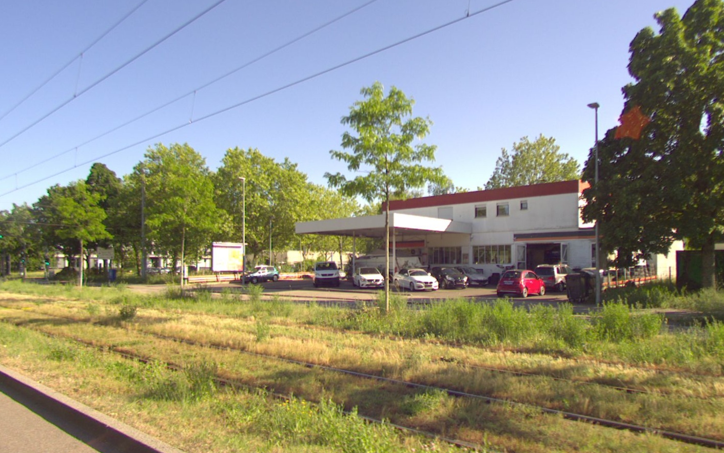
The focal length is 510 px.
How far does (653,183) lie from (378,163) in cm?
1288

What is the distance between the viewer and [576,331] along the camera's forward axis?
32.5 feet

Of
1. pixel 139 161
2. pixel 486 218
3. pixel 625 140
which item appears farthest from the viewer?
pixel 139 161

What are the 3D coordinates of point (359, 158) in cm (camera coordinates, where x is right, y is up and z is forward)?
(-6, 176, 1372)

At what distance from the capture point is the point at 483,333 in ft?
32.4

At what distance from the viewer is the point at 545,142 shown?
67.9 metres

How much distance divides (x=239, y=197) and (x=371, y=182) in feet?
138

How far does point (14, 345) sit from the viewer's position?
774 centimetres

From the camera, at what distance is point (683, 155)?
20236 mm

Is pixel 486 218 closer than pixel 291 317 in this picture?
No

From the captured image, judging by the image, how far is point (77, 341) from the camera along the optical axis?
374 inches

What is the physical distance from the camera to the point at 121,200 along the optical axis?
58.1m

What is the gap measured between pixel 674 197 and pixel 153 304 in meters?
20.6

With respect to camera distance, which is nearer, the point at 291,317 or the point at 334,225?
the point at 291,317

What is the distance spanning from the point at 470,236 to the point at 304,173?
24.3m

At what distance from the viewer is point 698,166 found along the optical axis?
2025 cm

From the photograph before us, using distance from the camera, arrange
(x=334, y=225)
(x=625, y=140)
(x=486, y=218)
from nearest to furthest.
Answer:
(x=625, y=140), (x=334, y=225), (x=486, y=218)

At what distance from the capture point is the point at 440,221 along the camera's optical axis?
38554mm

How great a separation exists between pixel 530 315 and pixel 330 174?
20.6 feet

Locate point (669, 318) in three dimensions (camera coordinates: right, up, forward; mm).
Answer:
(5980, -1736, 9724)

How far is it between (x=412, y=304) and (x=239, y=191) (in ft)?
137

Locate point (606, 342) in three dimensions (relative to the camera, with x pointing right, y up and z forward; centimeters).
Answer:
(422, -194, 862)

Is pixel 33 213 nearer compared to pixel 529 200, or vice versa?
pixel 529 200
